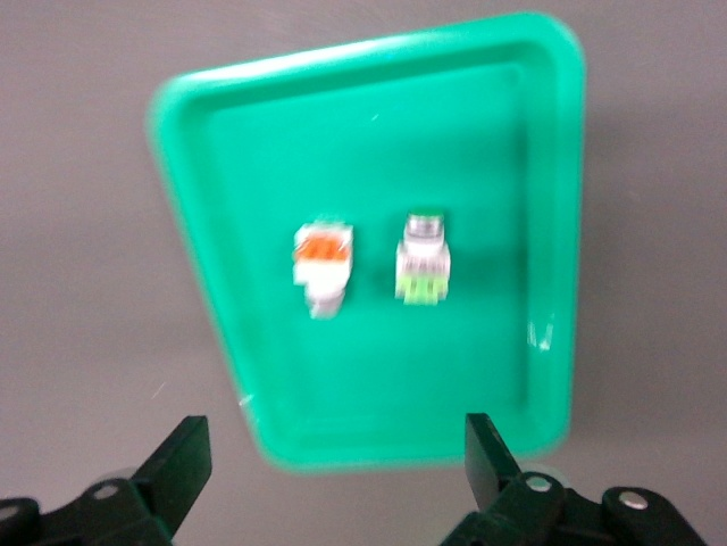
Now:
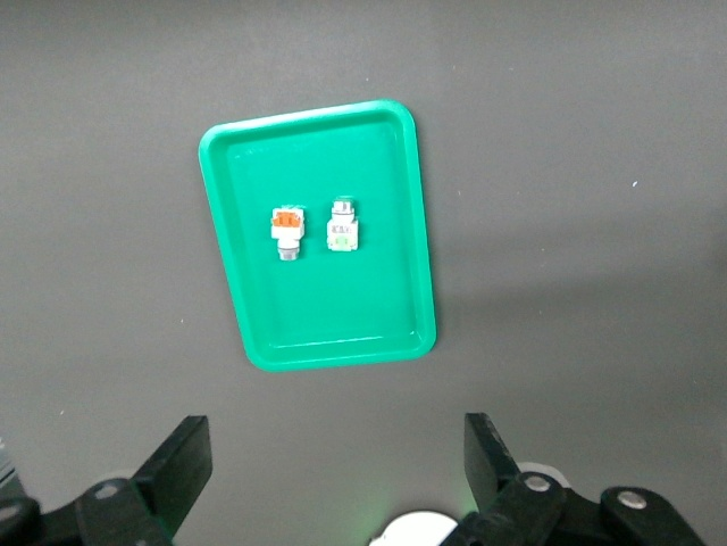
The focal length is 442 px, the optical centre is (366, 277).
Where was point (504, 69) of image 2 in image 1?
out of view
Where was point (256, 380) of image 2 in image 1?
[275, 473]
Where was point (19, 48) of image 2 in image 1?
out of view
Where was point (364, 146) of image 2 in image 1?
[467, 110]
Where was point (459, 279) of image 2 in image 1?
[613, 338]
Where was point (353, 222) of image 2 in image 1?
[443, 251]
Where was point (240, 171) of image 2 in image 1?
[235, 159]
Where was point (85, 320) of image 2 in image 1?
[8, 391]
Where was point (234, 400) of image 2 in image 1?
[244, 498]
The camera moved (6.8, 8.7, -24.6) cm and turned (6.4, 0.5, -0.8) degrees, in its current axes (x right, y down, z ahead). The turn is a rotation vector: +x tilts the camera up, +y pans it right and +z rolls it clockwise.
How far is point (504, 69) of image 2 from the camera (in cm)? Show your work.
Same point in image 1: out of view, so can't triangulate
Depth ≈ 50.8 cm
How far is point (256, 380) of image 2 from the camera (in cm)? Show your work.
Same point in image 1: (275, 473)
Lens distortion: small
With the camera's turn undone = (275, 473) rotated by (-6.4, -0.5, 0.8) degrees = (262, 534)
Parallax in y = 534 - 380 = 154 px
Pixels from centre = 534 - 277 = 257 px
Depth = (focal length · move down - pixels from centre · move ahead) / parallax = (442 · 8.7 - 257 · (-24.6)) / 154 = (3845.4 - (-6322.2)) / 154 = 10167.6 / 154 = 66.0 cm
